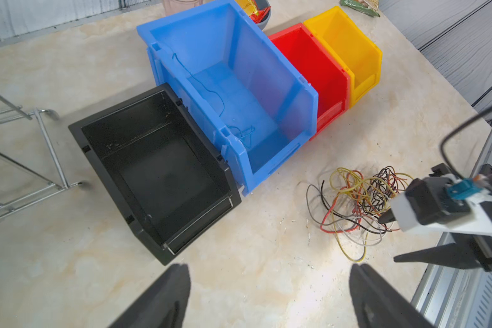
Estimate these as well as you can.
Is the pixel column number of the black plastic bin @ 162,170 lower than that of the image's centre column? yes
If a hook dragged the black plastic bin @ 162,170 horizontally until it reached the nearer side edge of the picture, would it move right or left? left
